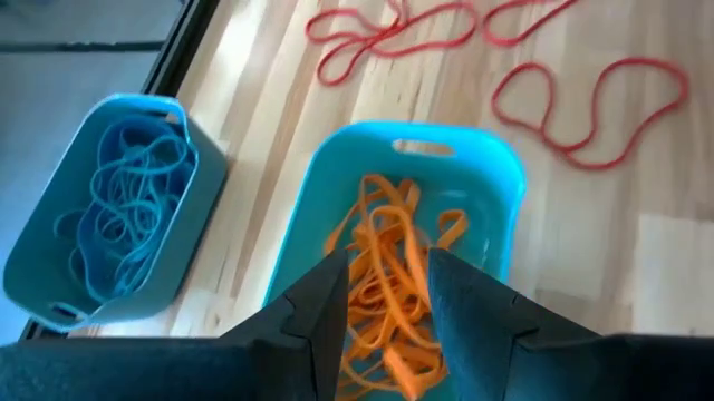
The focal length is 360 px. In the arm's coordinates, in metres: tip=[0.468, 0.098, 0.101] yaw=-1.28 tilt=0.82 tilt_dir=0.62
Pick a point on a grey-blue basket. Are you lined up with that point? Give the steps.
Grey-blue basket: at (50, 279)
Where the gripper would land if lowered straight down: (441, 310)
Gap right in the image ~ -0.257 m
Gap up in the image ~ 0.027 m
Image right, in the arm's axes = (cos(yaw), sin(yaw)) = (cos(-1.28), sin(-1.28)) = (0.287, -0.958)
Image up, in the arm's axes = (-sin(yaw), cos(yaw)) = (0.958, 0.287)
Move = gap right * image right + gap up * image up = -0.257 * (0.287, -0.958) + 0.027 * (0.958, 0.287) = (-0.048, 0.254) m
Target = tip + move = (0.468, 0.098) + (-0.048, 0.254) = (0.420, 0.352) m
Distance to move = sqrt((-0.048)**2 + 0.254**2) = 0.258 m
Lined up (within 0.02 m)? 0.258 >= 0.02, so no
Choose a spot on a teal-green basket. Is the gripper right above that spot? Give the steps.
Teal-green basket: at (492, 179)
Where the gripper would land if lowered straight down: (441, 310)
Gap right in the image ~ 0.036 m
Gap up in the image ~ 0.058 m
Image right, in the arm's axes = (cos(yaw), sin(yaw)) = (cos(-1.28), sin(-1.28)) = (0.287, -0.958)
Image up, in the arm's axes = (-sin(yaw), cos(yaw)) = (0.958, 0.287)
Move = gap right * image right + gap up * image up = 0.036 * (0.287, -0.958) + 0.058 * (0.958, 0.287) = (0.066, -0.018) m
Target = tip + move = (0.468, 0.098) + (0.066, -0.018) = (0.534, 0.080) m
Distance to move = sqrt(0.066**2 + (-0.018)**2) = 0.068 m
Lined up (within 0.02 m)? 0.068 >= 0.02, so no
